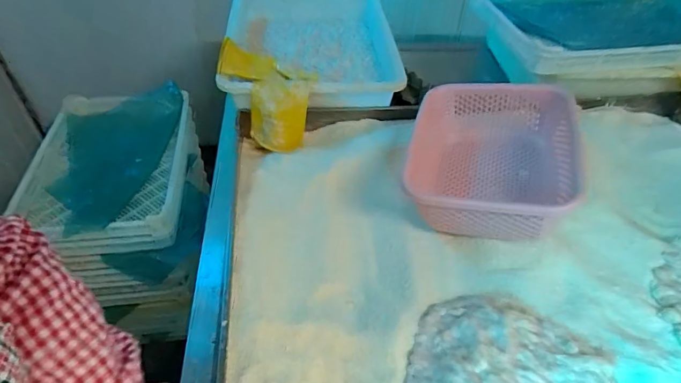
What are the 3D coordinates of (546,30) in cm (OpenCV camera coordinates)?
(50.3, -39.3, 104.8)

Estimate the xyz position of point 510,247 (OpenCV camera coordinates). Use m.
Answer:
(0.245, 0.080, 0.619)

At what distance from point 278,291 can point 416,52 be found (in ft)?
2.376

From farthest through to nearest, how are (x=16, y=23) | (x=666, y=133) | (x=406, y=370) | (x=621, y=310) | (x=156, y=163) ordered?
(x=16, y=23) > (x=156, y=163) > (x=666, y=133) > (x=621, y=310) > (x=406, y=370)

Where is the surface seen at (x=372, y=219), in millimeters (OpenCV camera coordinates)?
(51, 45, 684)

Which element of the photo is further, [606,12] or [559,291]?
[606,12]

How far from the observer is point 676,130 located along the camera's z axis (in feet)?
2.874

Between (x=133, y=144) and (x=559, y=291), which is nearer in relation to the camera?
(x=559, y=291)

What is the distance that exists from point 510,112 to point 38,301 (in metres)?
0.708

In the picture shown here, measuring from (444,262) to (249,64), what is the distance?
1.543ft

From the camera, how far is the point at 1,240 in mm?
322

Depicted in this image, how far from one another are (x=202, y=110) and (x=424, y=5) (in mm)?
785

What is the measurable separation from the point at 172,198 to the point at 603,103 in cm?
99.6

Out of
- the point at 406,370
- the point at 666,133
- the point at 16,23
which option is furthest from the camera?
the point at 16,23

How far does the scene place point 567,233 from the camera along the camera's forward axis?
0.639 meters

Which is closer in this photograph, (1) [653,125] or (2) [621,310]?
(2) [621,310]

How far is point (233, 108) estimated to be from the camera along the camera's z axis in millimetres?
725

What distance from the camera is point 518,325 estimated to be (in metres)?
0.511

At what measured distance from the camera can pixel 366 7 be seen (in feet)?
2.848

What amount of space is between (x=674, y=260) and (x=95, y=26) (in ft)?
5.457

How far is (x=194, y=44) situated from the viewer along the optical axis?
1267 millimetres

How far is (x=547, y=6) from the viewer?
1025mm

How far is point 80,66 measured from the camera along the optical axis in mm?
1525
